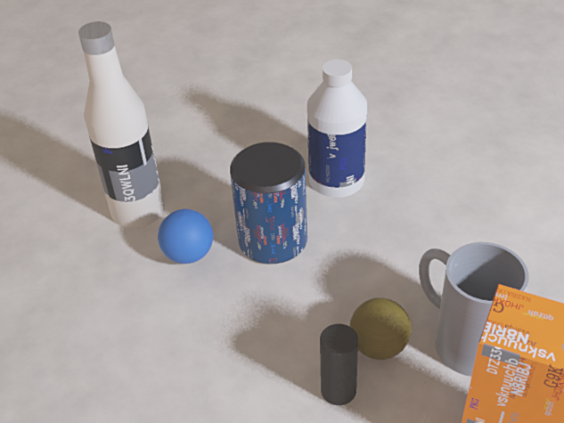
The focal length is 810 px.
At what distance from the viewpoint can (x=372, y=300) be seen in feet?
2.425

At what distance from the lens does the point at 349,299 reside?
0.807m

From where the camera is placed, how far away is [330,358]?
0.674 m

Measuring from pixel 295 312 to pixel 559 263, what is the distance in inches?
10.97

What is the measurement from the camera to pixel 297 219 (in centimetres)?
81.0

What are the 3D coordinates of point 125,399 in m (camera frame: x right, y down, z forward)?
(-0.142, 0.170, 0.738)

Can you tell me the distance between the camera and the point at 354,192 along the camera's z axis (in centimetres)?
91.5

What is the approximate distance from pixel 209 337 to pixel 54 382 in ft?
0.485

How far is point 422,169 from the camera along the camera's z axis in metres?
0.939

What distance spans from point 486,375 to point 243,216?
0.318m

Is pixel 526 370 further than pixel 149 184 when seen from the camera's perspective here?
No

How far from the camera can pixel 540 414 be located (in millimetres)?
574

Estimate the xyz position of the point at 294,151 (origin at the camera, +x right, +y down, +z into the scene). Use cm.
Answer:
(1.2, -5.9, 80.2)

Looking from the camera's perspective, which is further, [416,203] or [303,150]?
[303,150]

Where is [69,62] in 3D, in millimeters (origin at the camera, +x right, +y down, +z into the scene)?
(-291, -205, 1124)

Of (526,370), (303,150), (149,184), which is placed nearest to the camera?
(526,370)

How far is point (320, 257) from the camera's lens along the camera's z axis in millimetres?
849

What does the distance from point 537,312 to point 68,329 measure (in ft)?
1.491

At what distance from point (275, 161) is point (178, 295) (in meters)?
0.168

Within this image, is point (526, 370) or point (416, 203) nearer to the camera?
point (526, 370)

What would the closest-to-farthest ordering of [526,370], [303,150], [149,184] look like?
[526,370] < [149,184] < [303,150]

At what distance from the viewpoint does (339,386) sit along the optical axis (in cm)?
70.0

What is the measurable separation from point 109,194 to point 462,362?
0.404 meters
